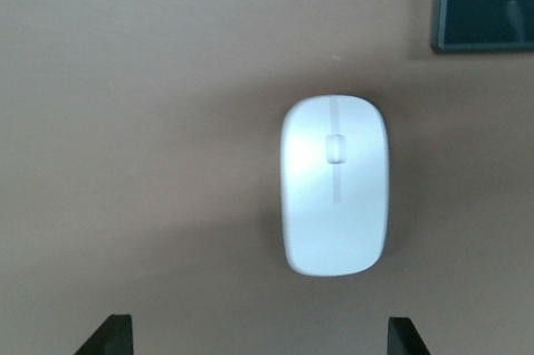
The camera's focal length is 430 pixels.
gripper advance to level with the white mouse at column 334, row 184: 88 millimeters
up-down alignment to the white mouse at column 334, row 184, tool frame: Up: 43 millimeters
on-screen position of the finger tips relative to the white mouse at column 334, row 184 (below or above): Below
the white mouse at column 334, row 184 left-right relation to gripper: Right
